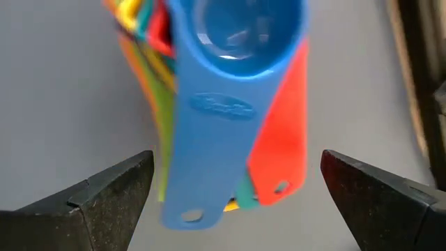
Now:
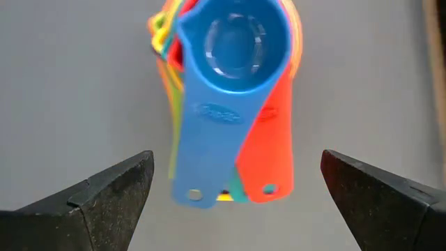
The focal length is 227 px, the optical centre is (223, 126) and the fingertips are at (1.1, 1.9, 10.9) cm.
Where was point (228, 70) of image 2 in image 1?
[230, 49]
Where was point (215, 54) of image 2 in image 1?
[210, 26]
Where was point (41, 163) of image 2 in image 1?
out of view
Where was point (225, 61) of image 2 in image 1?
[224, 35]
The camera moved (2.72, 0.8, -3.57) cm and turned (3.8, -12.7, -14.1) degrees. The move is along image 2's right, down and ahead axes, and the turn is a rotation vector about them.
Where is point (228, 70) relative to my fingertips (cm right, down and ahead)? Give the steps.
Same point in image 1: (230, 49)
Lens distortion: small
Corrected for the turn = (230, 49) rotated by (-3.8, 12.7, 14.1) degrees = (298, 73)
Shift in x = 298 − 228 = 70 px
Pixels from centre = 298 − 223 = 75 px
Depth = (focal length × move right − pixels from centre × move ahead) ÷ shift = (227 × 2.72 − 75 × (-3.57)) ÷ 70 = (617.44 − (-267.75)) ÷ 70 = 885.19 ÷ 70 = 12.6 cm
Right of the camera = (x − centre x) × depth ÷ focal length = (228 − 223) × 12.6 ÷ 227 = 0.3 cm
Down from the camera = (y − centre y) × depth ÷ focal length = (70 − 126) × 12.6 ÷ 227 = -3.1 cm
From the fingertips = (right, down, depth) − fingertips = (0.3, -3.1, 12.6) − (1.1, 1.9, 10.9) = (-0.8, -5.0, 1.7) cm
If I closed now, would that point be between the fingertips? no
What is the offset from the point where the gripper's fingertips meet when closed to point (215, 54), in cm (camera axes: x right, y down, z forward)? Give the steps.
Same point in image 1: (210, 26)
Lens distortion: small
Corrected for the turn = (210, 26) rotated by (-3.8, 12.7, 14.1) degrees = (283, 47)
Shift in x = 283 − 215 = 68 px
Pixels from centre = 283 − 223 = 60 px
Depth = (focal length × move right − pixels from centre × move ahead) ÷ shift = (227 × 2.72 − 60 × (-3.57)) ÷ 68 = (617.44 − (-214.2)) ÷ 68 = 831.64 ÷ 68 = 12.2 cm
Right of the camera = (x − centre x) × depth ÷ focal length = (215 − 223) × 12.2 ÷ 227 = -0.4 cm
Down from the camera = (y − centre y) × depth ÷ focal length = (54 − 126) × 12.2 ÷ 227 = -3.9 cm
From the fingertips = (right, down, depth) − fingertips = (-0.4, -3.9, 12.2) − (1.1, 1.9, 10.9) = (-1.5, -5.8, 1.3) cm
If I closed now, would that point be between the fingertips? no
